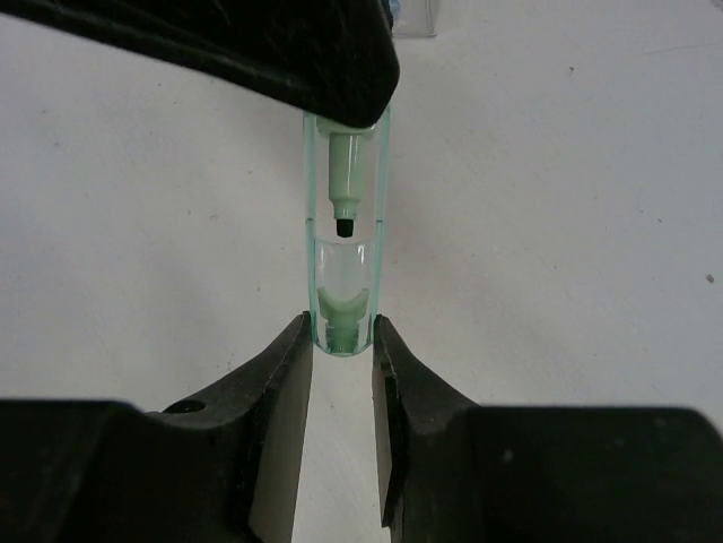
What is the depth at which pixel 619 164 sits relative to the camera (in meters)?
0.357

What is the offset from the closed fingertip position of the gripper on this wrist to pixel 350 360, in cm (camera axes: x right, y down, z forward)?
(-0.1, 3.9, 15.2)

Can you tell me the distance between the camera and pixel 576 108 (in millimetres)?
373

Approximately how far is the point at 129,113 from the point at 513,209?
12.46 inches

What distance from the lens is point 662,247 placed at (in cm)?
33.6

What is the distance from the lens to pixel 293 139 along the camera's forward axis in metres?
0.353

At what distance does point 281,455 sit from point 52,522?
6.2 centimetres

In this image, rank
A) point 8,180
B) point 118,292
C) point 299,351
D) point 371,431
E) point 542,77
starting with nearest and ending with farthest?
point 299,351 → point 371,431 → point 118,292 → point 8,180 → point 542,77

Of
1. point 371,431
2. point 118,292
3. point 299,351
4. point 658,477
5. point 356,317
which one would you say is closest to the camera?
point 658,477

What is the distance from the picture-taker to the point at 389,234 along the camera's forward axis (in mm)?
331

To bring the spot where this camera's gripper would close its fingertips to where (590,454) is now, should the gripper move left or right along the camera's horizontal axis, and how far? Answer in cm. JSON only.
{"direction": "right", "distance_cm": 2.3}

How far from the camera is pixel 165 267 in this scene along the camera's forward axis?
1.039 feet

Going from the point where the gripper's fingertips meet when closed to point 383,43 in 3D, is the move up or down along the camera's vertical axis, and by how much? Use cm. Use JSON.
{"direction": "up", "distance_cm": 5.4}

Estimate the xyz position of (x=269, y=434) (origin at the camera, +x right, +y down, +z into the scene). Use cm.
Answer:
(-1.6, 2.7, 7.5)

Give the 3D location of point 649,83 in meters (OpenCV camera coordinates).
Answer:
(0.252, -0.171, 0.384)

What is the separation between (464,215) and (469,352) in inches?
4.10

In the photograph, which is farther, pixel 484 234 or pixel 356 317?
pixel 484 234

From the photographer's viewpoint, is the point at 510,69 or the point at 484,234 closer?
the point at 484,234

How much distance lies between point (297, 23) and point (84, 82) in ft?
1.279

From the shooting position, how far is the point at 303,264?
32.1cm

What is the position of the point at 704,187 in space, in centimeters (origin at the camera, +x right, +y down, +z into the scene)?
(27.7, -7.4, 35.3)

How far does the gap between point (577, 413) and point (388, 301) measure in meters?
0.281

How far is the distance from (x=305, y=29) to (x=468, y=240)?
0.914 ft

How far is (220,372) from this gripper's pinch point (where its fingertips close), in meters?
0.176

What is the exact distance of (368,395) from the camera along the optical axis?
295 mm

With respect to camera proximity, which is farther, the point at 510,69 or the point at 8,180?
the point at 510,69

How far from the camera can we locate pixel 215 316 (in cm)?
30.7
